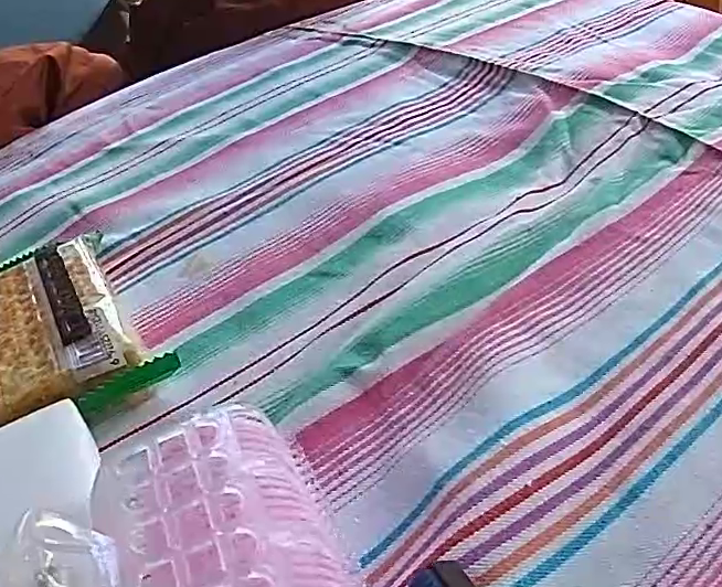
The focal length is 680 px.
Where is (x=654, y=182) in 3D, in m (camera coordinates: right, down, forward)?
(0.111, -0.042, 0.235)

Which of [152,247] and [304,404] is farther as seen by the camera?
[152,247]

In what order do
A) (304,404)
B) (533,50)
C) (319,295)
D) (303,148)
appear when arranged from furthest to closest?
1. (533,50)
2. (303,148)
3. (319,295)
4. (304,404)

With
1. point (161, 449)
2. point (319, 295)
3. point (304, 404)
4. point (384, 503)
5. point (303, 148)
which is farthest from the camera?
point (303, 148)

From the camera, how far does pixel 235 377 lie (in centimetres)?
18.7

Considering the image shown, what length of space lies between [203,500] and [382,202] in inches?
6.24

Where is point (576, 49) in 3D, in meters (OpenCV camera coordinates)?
(0.126, -0.133, 0.347)

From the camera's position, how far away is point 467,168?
262mm

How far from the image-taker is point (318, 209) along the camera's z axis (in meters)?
0.255

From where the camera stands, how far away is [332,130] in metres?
0.310

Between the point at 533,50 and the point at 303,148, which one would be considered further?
the point at 533,50

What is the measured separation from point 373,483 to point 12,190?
10.99 inches

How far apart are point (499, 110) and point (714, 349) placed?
0.539 feet

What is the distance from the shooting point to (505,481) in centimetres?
14.4

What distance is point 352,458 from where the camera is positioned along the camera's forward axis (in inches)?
6.14

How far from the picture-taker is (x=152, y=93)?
402mm

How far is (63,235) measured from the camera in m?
0.279

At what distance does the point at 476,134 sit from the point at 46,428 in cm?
21.1

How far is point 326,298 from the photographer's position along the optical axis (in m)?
0.209

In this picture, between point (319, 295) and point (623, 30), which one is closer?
point (319, 295)

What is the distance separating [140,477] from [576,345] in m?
0.117

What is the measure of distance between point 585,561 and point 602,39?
12.68 inches

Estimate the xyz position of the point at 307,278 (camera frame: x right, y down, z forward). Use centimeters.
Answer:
(-1.7, -0.5, 22.1)
